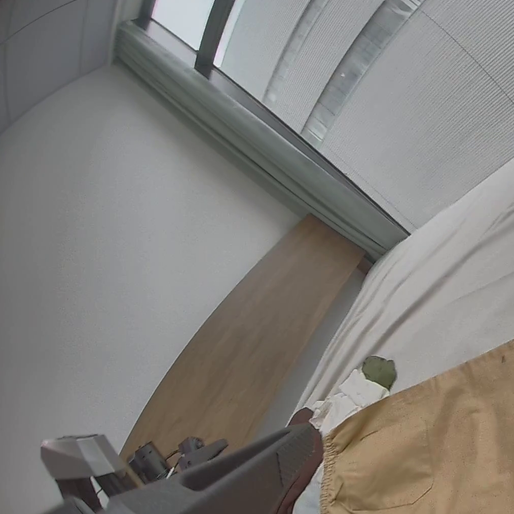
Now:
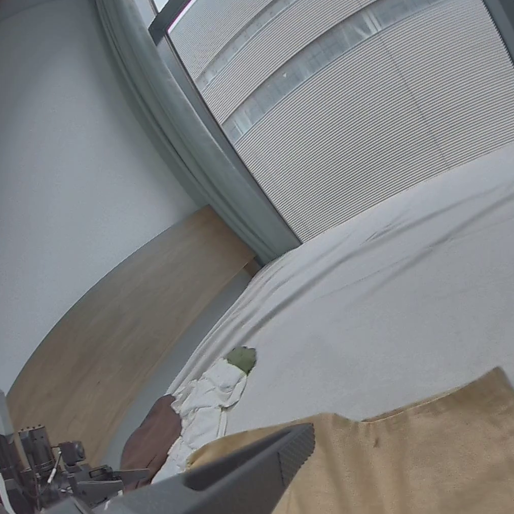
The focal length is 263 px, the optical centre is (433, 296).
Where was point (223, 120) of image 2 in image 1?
[300, 130]
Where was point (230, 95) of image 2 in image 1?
[298, 106]
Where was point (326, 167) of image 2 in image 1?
[419, 152]
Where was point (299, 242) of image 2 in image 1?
[407, 233]
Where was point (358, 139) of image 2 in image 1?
[446, 114]
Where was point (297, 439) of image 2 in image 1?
on the gripper
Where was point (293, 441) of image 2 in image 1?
on the gripper
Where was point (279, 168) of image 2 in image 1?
[370, 163]
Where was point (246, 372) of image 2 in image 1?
[387, 388]
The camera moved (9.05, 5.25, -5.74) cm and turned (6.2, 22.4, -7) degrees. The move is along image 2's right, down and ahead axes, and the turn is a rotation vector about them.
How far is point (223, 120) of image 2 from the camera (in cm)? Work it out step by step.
Match in image 1: (300, 130)
Lens distortion: too large to triangulate
Estimated depth ≈ 95.8 cm
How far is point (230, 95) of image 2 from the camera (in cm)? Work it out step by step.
Match in image 1: (298, 106)
Lens distortion: too large to triangulate
Estimated depth ≈ 88.7 cm
